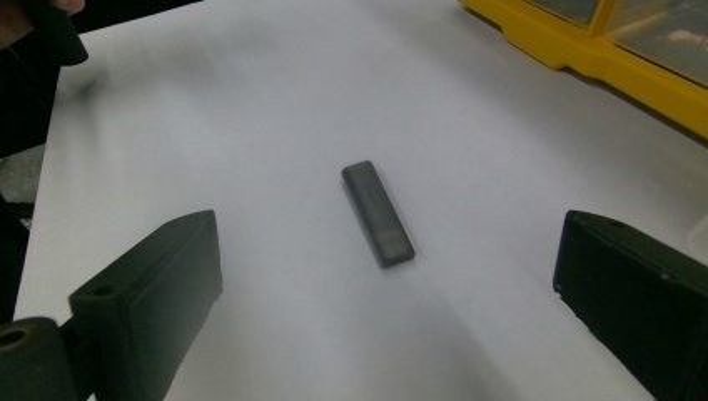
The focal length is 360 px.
object width the small black bar: 0.017 metres
